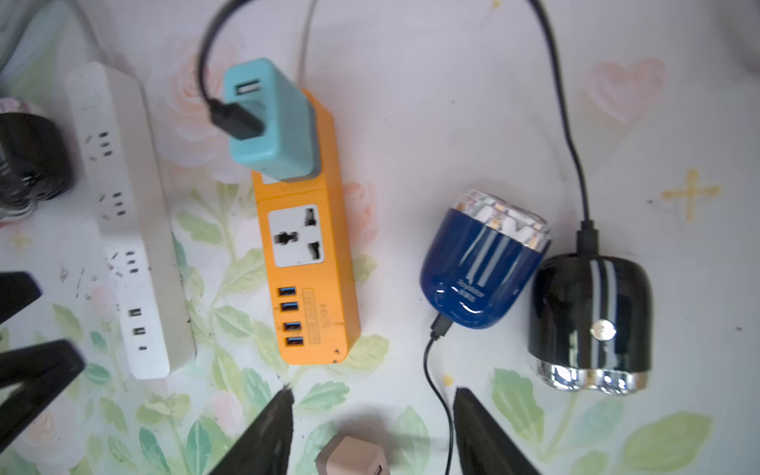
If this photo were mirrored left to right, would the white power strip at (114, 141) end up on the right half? yes
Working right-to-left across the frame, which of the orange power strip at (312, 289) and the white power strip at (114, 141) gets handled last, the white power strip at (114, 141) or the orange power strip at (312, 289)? the white power strip
